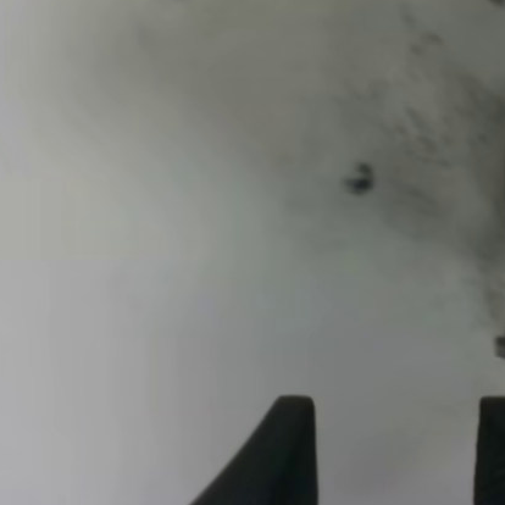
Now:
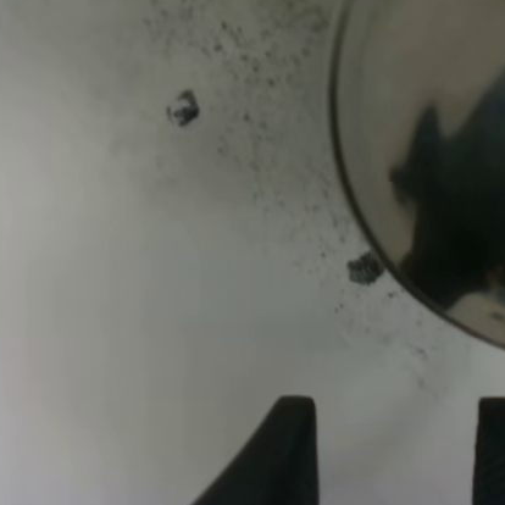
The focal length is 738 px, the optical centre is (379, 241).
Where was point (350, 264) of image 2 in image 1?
[498, 339]
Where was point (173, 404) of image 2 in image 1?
hidden
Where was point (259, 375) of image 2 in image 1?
[398, 436]
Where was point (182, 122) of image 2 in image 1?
[354, 190]
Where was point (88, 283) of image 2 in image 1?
[248, 333]
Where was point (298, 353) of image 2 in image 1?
[438, 419]
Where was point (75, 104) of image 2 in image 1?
[260, 169]
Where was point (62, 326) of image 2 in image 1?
[219, 371]
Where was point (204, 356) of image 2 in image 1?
[347, 413]
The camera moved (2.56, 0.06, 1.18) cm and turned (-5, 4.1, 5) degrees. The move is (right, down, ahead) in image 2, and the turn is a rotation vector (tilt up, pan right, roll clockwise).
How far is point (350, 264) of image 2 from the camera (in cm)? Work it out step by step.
Match in image 1: (498, 339)
Lens distortion: small
Without the rotation = (498, 339) rotated by (5, -4.1, -5) degrees = (449, 265)
Shift in x = 449 - 350 = 99 px
Pixels from centre = 449 - 379 = 70 px
Depth = (focal length · move right - pixels from centre · move ahead) / shift = (738 · 2.56 - 70 · 1.18) / 99 = (1889.28 - 82.6) / 99 = 1806.68 / 99 = 18.2 cm
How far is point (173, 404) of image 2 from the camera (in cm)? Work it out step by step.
Match in image 1: hidden, so can't triangulate
Estimated depth ≈ 19.9 cm
